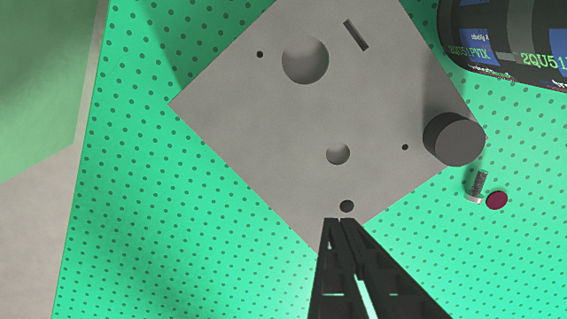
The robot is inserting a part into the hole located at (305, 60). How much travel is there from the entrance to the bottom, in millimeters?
7

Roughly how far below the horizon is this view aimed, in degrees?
68

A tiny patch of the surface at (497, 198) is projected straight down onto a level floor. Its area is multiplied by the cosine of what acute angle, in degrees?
1

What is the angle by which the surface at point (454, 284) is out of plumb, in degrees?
90

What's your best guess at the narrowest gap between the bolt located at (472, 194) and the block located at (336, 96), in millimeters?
42

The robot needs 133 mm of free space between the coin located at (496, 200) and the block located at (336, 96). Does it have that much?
No

